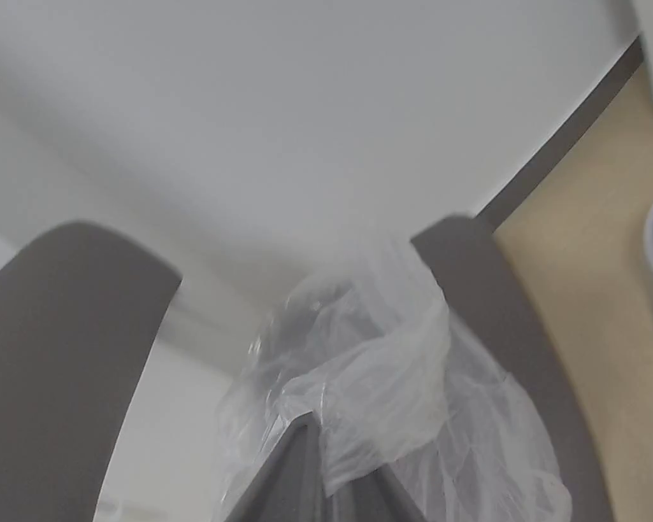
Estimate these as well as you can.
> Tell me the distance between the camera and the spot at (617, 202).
0.626 m, roughly.
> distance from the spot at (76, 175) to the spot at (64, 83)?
roughly 0.168 m
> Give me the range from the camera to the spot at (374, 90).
Somewhere near 0.595 m.
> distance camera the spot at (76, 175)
I'd estimate 0.502 m.
